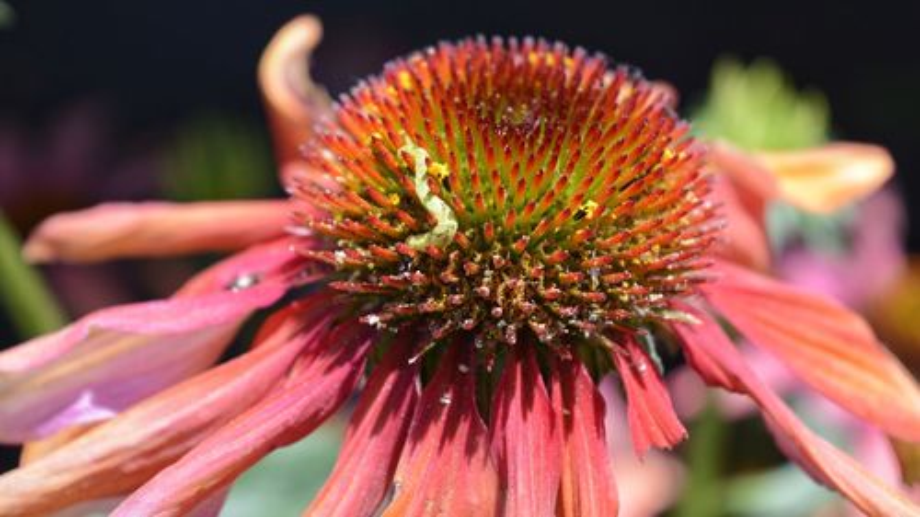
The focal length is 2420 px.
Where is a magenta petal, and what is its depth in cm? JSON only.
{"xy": [260, 425], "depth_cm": 18.7}
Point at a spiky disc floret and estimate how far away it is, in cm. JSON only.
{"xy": [508, 194], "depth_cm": 19.6}
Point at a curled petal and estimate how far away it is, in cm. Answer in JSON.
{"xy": [155, 230], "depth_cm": 21.7}
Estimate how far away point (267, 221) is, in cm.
21.7
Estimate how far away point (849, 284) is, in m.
0.30
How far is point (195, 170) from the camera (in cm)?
28.5
